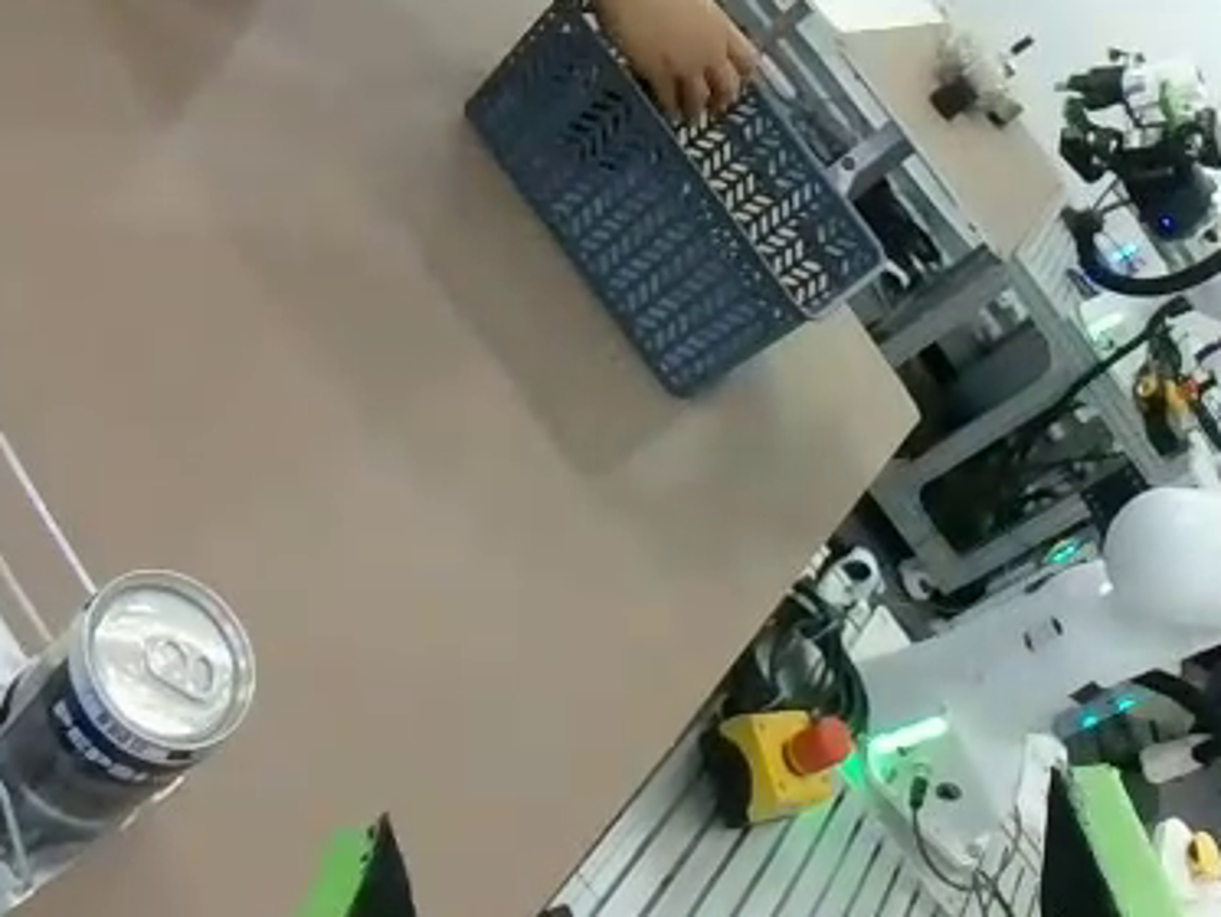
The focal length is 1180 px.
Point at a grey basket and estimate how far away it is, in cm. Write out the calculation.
Pixel: (708, 234)
Endpoints: (547, 12), (785, 333)
Size in the image = √((785 - 547)² + (333 - 12)²) = 400 px
Real size ≈ 28.6 cm
Distance = focal length × real size / size in the image = 1180 × 28.6 / 400 = 84.4 cm
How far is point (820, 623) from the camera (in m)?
1.076
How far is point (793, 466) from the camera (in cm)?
95.3
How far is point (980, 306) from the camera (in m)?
2.801
